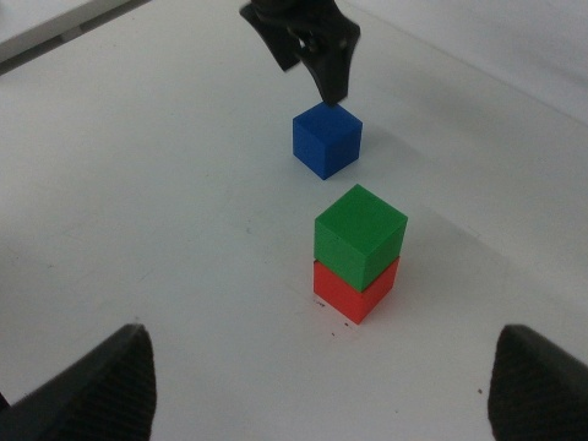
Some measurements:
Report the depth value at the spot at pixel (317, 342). Approx. 46.4 centimetres
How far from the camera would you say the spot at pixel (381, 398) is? Approx. 43.7 centimetres
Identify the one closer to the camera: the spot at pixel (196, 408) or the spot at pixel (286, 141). The spot at pixel (196, 408)
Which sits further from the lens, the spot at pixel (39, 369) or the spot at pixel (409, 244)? The spot at pixel (409, 244)
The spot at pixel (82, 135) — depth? Approx. 60.8 centimetres
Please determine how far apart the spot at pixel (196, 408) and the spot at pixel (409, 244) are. Approx. 24.6 centimetres
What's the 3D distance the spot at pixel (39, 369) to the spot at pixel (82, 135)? Approx. 27.1 centimetres
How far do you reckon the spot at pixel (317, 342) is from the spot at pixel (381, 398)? Approx. 6.8 centimetres
